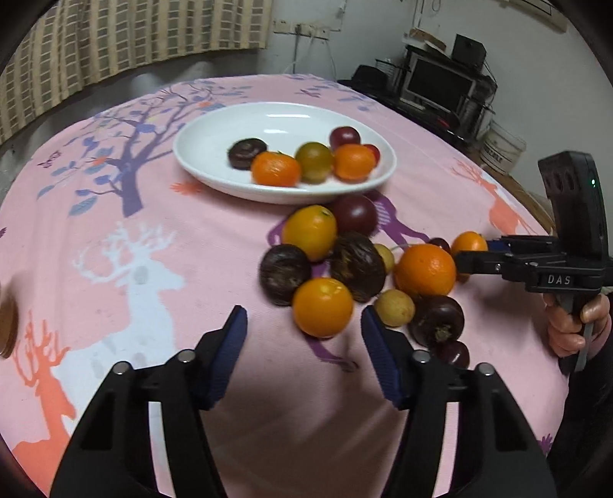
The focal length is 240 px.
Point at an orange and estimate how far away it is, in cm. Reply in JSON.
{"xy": [322, 305], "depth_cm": 11.8}
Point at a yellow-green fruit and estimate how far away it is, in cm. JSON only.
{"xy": [394, 307], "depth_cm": 13.7}
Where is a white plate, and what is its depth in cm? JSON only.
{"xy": [286, 126], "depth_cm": 31.2}
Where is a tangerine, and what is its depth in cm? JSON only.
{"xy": [271, 168], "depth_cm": 18.4}
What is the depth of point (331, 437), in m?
0.099
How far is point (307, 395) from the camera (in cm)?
11.5
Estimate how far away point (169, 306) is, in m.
0.136
